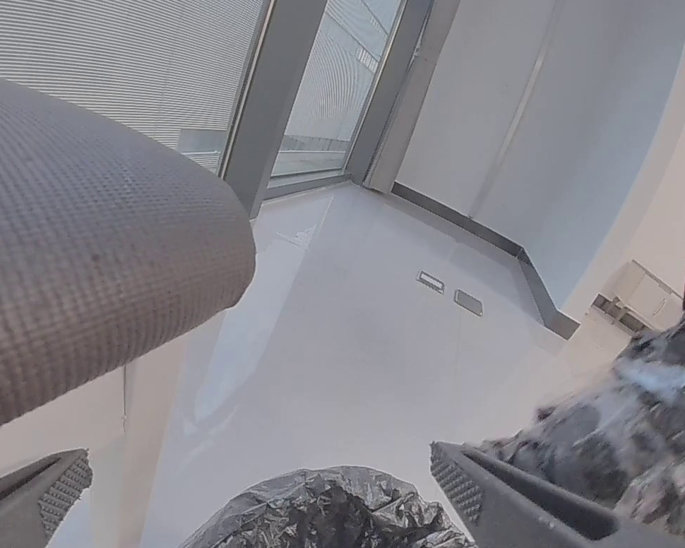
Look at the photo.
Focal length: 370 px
Question: I want the one farther from the camera, pixel (101, 402) or pixel (294, 402).
Answer: Pixel (294, 402).

Question: I'm wondering how far pixel (9, 491) is from pixel (312, 351). Use inches.
Answer: 29.3 in.

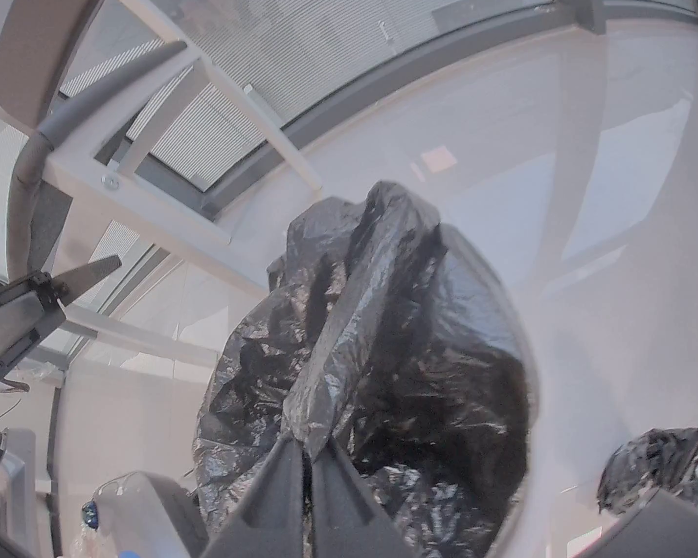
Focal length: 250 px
Question: I want the one farther from the camera, pixel (196, 254) or pixel (182, 429).
Answer: Pixel (182, 429).

Question: I'm wondering how far pixel (196, 254) is from pixel (215, 80). Use inches.
Answer: 14.7 in.

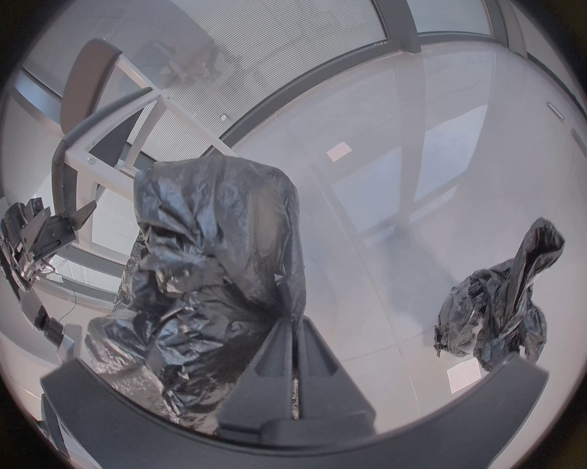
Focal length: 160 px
Question: I want the one farther from the camera, pixel (348, 350) or pixel (309, 223).
Answer: Pixel (309, 223).

Question: I'm wondering how far pixel (193, 104) is from pixel (357, 359). Use inches.
Answer: 40.6 in.

